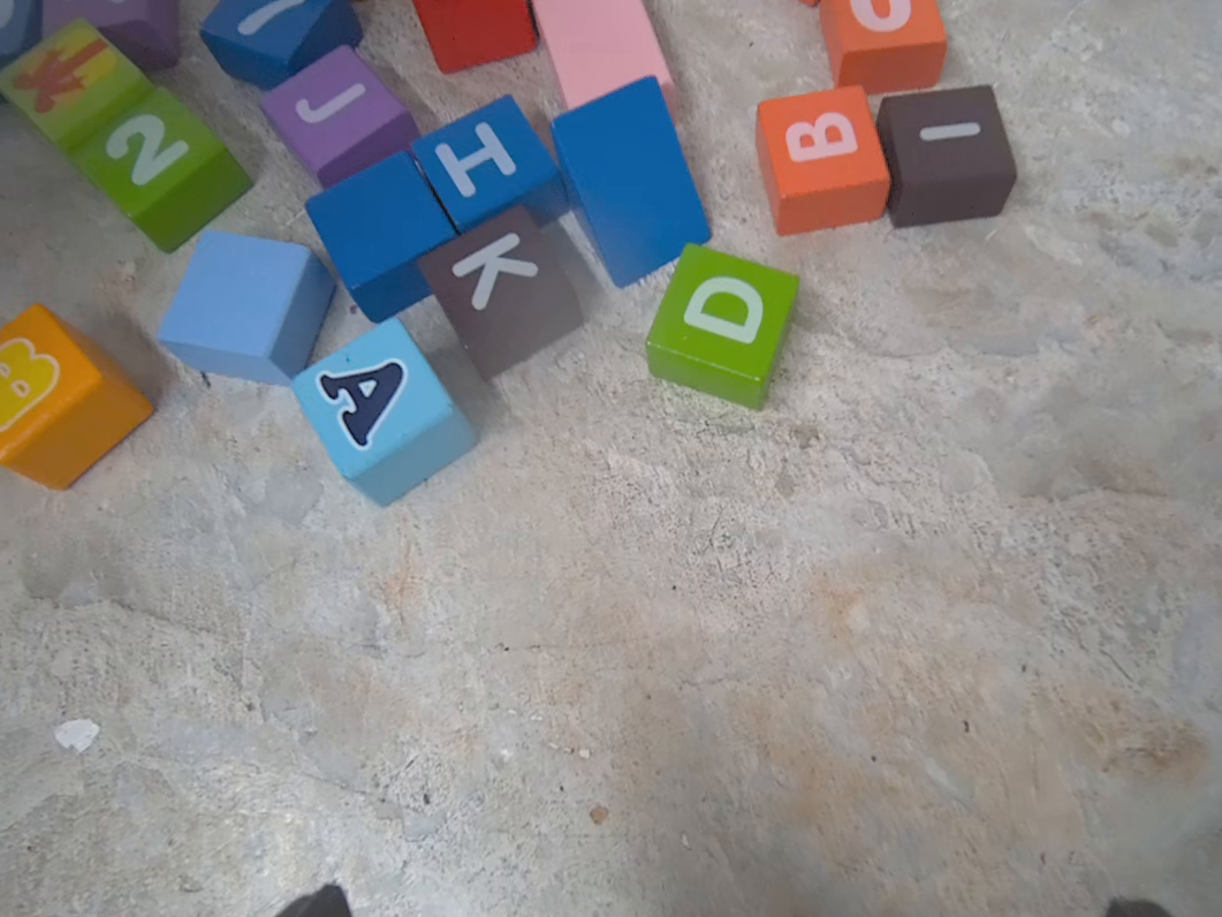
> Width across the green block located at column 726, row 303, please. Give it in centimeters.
3.1 centimeters
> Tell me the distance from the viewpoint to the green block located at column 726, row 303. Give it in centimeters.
19.2 centimeters
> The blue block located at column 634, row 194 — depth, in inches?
7.9 inches
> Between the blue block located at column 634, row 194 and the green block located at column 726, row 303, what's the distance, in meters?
0.039 meters
